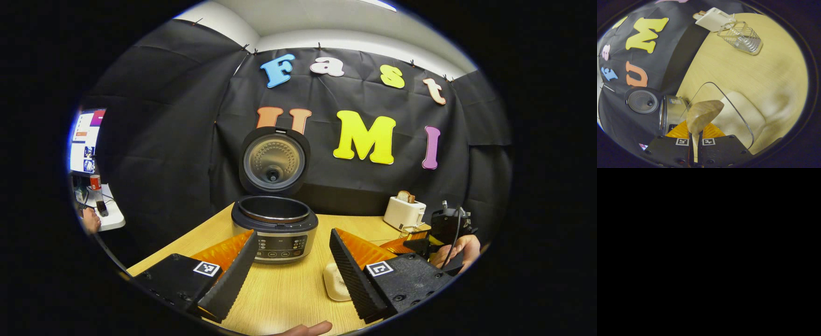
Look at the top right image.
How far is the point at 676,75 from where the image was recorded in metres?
0.635

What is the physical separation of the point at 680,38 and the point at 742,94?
1.775 ft

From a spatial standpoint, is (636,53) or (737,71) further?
(636,53)

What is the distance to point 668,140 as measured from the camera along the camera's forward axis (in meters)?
0.055

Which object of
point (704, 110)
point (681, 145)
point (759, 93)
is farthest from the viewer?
point (759, 93)

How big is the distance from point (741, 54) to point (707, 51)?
273mm

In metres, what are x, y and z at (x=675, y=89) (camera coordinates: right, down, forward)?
(-0.348, 0.063, 0.750)

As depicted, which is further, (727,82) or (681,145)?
(727,82)

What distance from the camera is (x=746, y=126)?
0.522 ft

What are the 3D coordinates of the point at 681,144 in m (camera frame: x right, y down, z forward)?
(-0.025, 0.072, 0.053)

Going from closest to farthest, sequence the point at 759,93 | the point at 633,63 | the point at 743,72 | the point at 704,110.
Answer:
the point at 704,110, the point at 759,93, the point at 743,72, the point at 633,63

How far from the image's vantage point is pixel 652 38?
0.346m

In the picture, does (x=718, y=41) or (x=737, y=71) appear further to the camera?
(x=718, y=41)

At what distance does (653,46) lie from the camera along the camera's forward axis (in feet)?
1.283

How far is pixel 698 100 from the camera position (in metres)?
0.393

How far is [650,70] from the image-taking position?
0.506 metres

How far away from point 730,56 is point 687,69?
0.432 meters

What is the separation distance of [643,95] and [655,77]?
28.5cm

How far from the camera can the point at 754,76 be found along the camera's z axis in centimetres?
21.5

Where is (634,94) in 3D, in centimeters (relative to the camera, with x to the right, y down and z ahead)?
(-41.9, 5.8, 27.5)

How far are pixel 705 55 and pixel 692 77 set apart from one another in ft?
0.642

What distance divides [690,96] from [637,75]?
561 mm

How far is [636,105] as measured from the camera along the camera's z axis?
310mm
